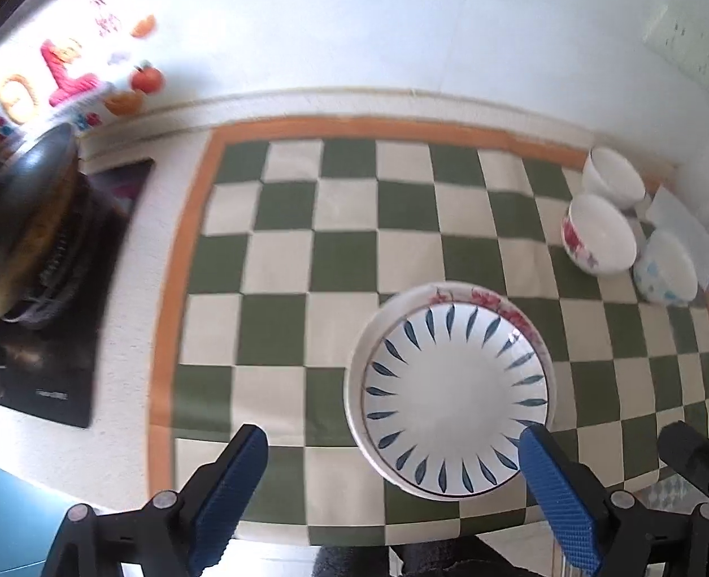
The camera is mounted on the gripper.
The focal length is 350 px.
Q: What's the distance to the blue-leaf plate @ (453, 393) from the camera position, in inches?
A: Roughly 11.9 in.
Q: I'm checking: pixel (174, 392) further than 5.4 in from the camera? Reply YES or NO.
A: YES
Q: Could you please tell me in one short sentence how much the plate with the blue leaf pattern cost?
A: I can't tell its price from the photo.
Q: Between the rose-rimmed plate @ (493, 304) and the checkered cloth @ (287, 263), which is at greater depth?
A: Probably the checkered cloth.
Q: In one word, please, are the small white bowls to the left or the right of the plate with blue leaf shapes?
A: Right
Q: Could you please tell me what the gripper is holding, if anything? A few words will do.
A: It is holding nothing
